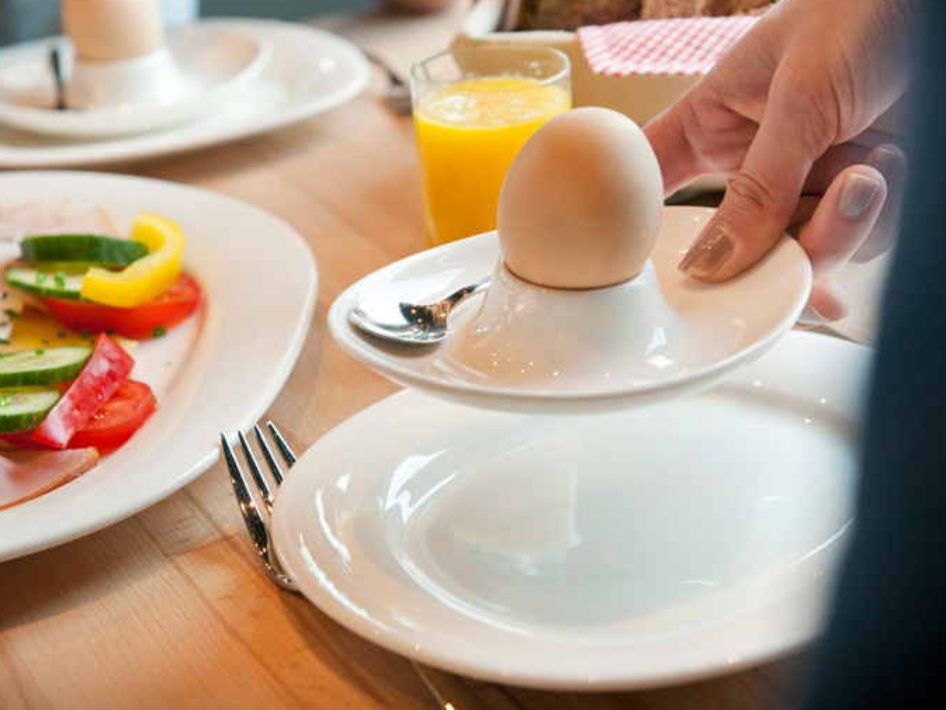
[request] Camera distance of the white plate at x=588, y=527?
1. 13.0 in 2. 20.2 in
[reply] 1. 13.0 in
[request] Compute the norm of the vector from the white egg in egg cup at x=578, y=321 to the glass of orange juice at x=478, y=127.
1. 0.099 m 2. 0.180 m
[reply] 2. 0.180 m
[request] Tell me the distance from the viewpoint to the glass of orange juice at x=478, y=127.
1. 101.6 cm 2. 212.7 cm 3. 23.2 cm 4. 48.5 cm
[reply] 4. 48.5 cm
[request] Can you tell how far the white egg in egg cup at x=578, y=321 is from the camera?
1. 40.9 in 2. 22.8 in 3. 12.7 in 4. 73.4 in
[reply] 3. 12.7 in
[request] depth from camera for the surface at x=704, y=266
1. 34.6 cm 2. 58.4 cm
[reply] 1. 34.6 cm
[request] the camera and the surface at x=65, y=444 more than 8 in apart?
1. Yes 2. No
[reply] 1. Yes
